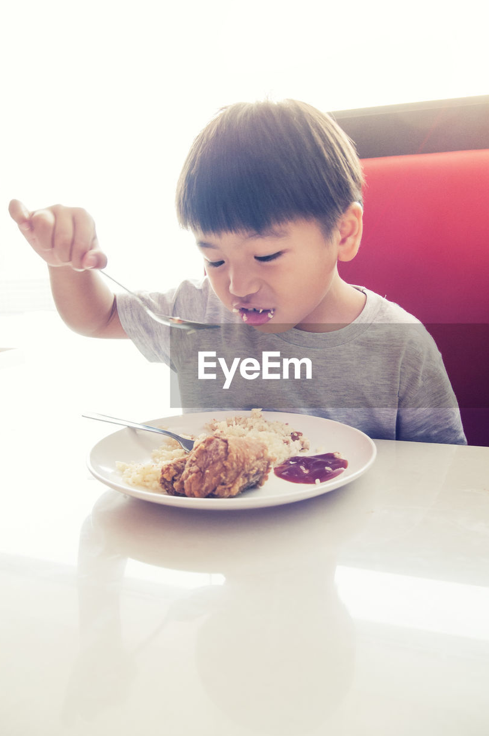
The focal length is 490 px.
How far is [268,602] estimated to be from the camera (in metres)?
0.35

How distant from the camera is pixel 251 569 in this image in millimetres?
395

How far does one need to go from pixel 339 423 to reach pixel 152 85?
307 cm

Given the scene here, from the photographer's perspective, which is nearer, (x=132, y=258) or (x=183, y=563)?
(x=183, y=563)

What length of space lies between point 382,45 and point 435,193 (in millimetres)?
1677

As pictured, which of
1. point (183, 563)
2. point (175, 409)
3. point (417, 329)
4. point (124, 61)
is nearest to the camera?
point (183, 563)

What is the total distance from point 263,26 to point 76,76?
1.36 meters

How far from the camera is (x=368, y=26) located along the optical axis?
93.3 inches

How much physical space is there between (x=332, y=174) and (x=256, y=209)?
6.7 inches

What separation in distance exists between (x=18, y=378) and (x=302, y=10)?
9.93 ft

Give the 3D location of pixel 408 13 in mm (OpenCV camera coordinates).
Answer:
(774, -1669, 2296)

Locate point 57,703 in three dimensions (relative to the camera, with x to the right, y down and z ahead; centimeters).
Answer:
(-10, 18, 27)

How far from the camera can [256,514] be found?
1.58 feet

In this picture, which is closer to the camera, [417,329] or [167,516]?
[167,516]

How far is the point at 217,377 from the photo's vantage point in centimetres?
108

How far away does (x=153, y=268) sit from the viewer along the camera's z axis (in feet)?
11.2

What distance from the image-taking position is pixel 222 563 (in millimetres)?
403

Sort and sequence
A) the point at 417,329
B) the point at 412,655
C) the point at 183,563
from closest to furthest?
the point at 412,655 → the point at 183,563 → the point at 417,329

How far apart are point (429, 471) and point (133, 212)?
10.4 feet

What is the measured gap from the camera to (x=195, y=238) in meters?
0.84

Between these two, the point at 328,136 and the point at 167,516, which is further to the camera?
the point at 328,136

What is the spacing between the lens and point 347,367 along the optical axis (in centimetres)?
102

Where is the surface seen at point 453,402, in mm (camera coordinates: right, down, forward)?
(418, 68, 980)
